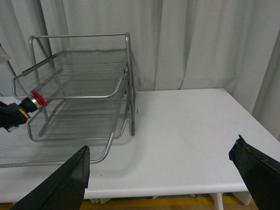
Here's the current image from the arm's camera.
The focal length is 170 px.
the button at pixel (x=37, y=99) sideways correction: Left: 21.2cm.
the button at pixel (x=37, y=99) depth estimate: 34.3cm.
